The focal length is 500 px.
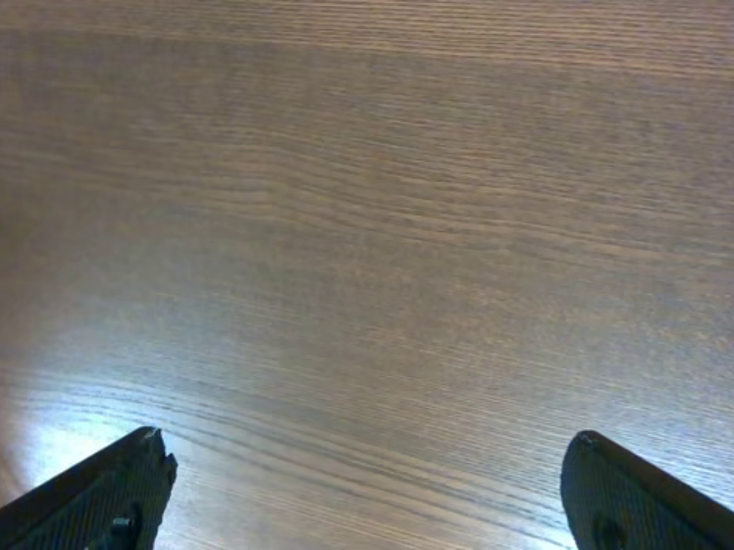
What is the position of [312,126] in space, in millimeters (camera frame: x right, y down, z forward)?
(-33, -91, 303)

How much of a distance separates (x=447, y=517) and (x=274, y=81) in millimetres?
289

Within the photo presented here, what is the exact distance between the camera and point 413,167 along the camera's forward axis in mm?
291

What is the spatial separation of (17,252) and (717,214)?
45.2 cm

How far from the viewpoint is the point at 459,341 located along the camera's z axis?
11.57 inches

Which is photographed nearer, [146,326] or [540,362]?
[540,362]

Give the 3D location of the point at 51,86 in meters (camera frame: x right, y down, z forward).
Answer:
(-0.220, -0.132, 0.342)

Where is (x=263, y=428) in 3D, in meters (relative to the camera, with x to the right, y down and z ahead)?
(-0.068, 0.101, 0.327)

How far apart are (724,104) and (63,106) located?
15.97 inches

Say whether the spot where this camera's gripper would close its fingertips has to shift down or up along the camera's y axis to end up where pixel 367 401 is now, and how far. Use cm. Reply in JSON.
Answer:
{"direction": "down", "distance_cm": 4.4}

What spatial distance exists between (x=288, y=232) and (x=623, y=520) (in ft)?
0.856

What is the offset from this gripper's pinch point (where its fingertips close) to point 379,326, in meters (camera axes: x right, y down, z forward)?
(0.008, -0.003, 0.209)

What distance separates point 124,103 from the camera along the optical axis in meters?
0.330

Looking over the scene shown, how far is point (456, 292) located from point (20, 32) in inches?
13.79

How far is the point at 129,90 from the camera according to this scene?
12.94 inches

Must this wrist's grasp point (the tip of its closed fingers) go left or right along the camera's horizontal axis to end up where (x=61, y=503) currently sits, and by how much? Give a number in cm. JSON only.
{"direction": "left", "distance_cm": 3.9}

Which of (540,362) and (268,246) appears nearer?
(540,362)

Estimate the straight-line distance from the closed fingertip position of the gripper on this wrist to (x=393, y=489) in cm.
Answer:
23.8

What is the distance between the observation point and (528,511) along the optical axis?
293 millimetres

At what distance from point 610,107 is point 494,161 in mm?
66

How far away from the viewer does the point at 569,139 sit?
0.271m

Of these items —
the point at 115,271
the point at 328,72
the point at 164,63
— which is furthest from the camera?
the point at 115,271

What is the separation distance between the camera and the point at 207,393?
1.097ft

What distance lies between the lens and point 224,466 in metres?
0.336

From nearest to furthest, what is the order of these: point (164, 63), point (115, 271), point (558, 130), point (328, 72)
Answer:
point (558, 130) < point (328, 72) < point (164, 63) < point (115, 271)

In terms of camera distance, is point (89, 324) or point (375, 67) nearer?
point (375, 67)

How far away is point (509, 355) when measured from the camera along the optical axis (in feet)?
0.945
